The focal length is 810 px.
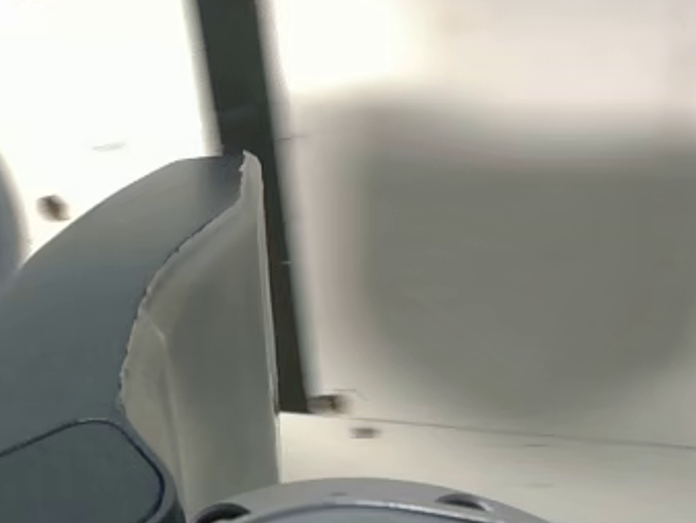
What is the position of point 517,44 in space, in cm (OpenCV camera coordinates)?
(3.8, -4.9, 18.6)

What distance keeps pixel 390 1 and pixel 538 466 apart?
0.15 metres

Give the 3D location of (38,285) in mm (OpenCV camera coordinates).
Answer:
(-36, 3, 90)

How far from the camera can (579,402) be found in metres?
0.24

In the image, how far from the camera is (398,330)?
23.4 cm

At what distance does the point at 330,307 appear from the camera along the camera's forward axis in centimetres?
23.3

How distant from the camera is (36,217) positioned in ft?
0.76

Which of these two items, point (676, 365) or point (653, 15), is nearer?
point (653, 15)

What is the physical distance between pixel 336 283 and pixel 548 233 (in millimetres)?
58

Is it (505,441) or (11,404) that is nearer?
(11,404)

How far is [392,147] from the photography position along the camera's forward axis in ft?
0.67

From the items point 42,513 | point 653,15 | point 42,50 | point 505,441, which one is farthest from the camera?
point 505,441

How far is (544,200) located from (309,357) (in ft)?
0.28

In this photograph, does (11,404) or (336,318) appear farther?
(336,318)

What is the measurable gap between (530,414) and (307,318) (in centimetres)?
7.1

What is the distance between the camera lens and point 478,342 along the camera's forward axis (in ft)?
0.76

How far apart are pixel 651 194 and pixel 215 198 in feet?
0.43

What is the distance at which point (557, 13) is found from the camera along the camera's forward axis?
0.18 metres

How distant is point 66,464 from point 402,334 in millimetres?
171

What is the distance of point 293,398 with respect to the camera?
25.5 cm

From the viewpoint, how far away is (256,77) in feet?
0.65

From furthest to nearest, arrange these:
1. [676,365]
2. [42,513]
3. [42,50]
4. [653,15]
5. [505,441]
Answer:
[505,441] → [676,365] → [42,50] → [653,15] → [42,513]

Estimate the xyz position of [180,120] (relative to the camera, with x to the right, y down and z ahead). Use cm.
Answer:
(-4.4, -3.7, 20.7)
